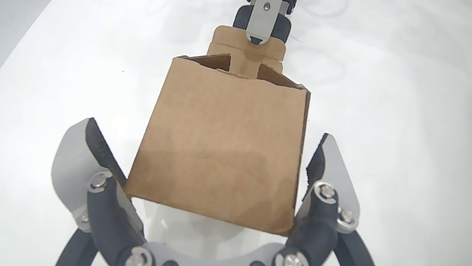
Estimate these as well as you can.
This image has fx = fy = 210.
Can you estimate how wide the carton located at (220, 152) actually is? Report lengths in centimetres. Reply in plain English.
About 7.9 centimeters.

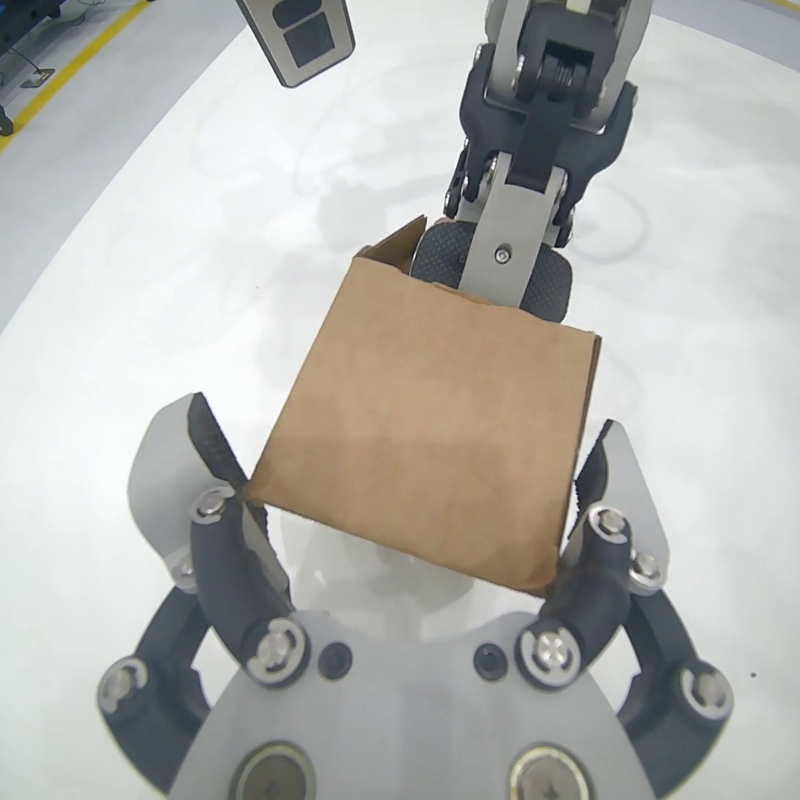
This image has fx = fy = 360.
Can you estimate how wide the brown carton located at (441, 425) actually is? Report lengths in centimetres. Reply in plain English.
About 8.1 centimeters.

